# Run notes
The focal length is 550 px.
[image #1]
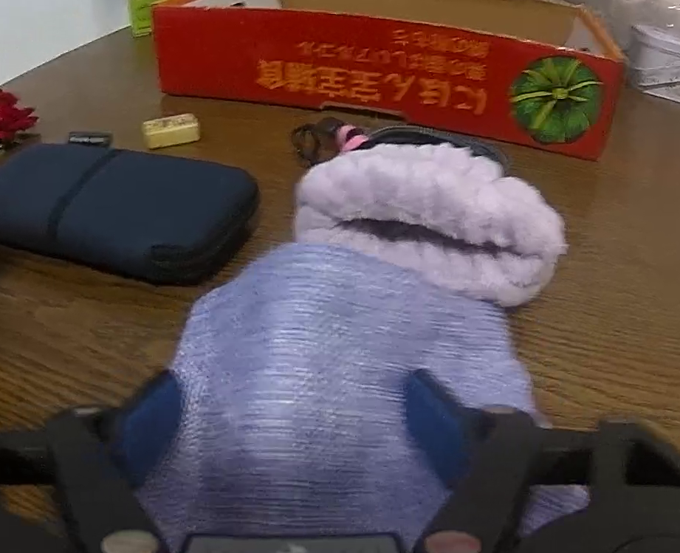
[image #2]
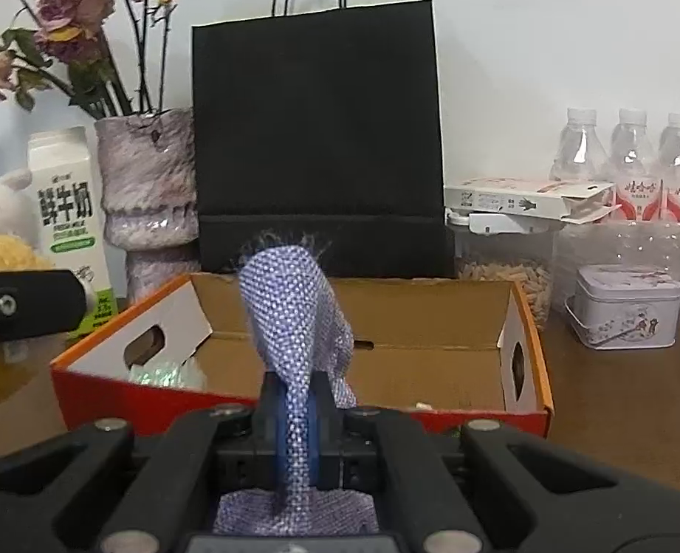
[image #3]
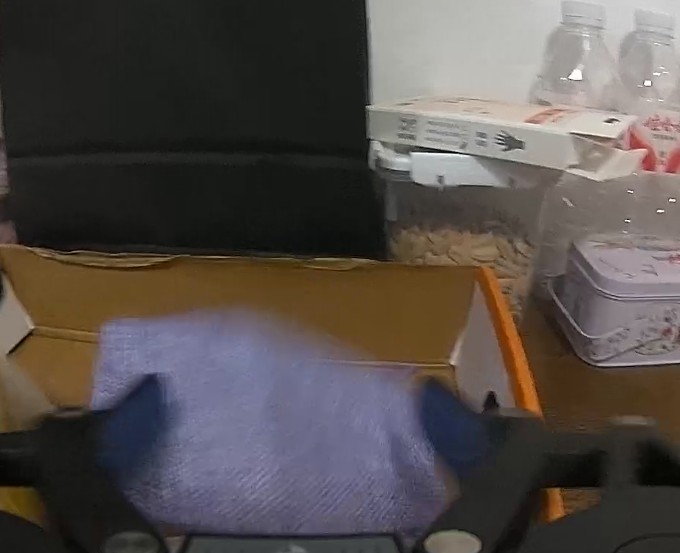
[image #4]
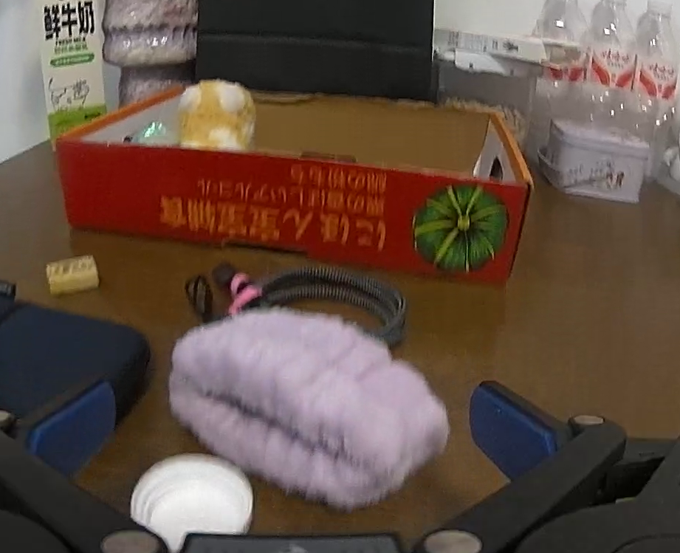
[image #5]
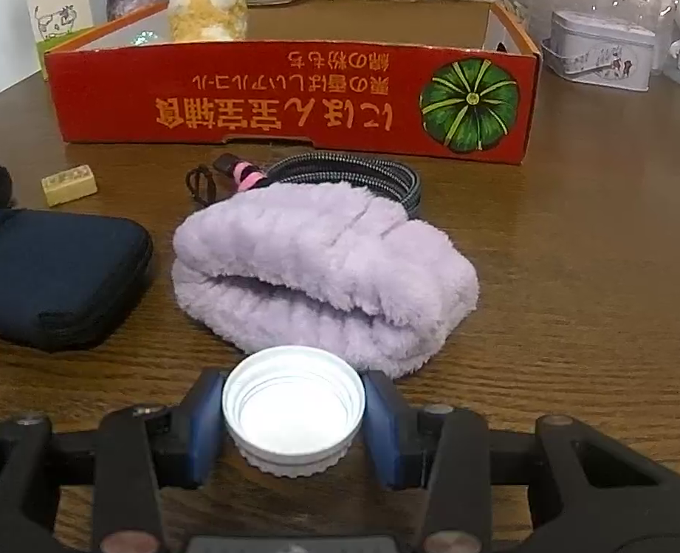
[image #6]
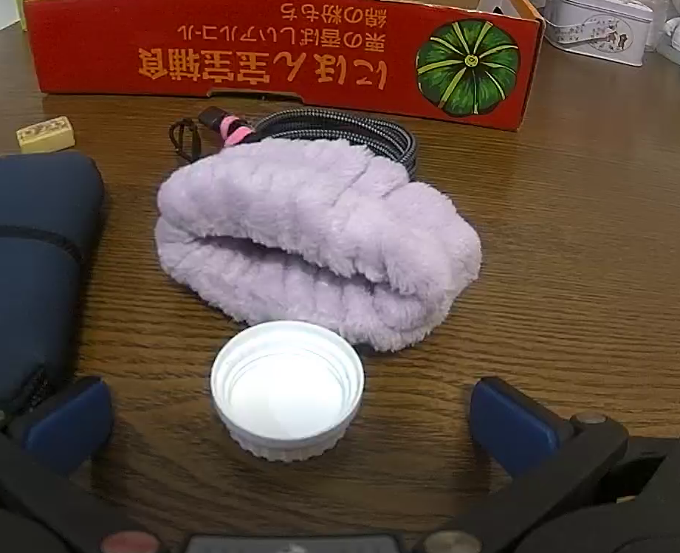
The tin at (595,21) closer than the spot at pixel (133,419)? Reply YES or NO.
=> NO
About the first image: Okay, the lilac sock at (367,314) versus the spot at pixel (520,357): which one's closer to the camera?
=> The lilac sock at (367,314)
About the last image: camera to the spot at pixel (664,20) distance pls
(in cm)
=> 51.5 centimetres
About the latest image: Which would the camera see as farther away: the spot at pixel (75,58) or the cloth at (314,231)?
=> The spot at pixel (75,58)
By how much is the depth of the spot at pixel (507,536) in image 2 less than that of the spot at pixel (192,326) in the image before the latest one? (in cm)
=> 13.6 centimetres
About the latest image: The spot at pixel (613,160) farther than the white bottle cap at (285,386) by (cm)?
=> 15.5 centimetres
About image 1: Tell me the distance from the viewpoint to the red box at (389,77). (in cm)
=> 33.1 centimetres
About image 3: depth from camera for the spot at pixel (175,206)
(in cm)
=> 32.5 centimetres
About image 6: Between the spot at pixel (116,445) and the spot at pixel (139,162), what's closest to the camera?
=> The spot at pixel (116,445)
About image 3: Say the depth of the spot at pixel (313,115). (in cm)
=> 29.0 centimetres
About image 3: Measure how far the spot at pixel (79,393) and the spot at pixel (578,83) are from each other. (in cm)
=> 39.4 centimetres
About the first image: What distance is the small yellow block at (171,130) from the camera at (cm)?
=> 30.7 centimetres
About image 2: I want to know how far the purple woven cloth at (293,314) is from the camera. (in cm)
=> 12.5 centimetres
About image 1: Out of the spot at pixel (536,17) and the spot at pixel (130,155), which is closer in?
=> The spot at pixel (130,155)
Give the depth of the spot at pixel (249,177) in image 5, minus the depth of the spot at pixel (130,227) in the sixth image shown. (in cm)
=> 4.2 centimetres
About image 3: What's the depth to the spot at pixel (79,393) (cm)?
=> 29.8 centimetres
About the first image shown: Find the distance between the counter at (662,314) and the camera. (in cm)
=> 21.0 centimetres
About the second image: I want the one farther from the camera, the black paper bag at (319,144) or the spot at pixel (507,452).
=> The black paper bag at (319,144)
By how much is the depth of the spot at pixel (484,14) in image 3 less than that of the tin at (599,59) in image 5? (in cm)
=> 10.2 centimetres
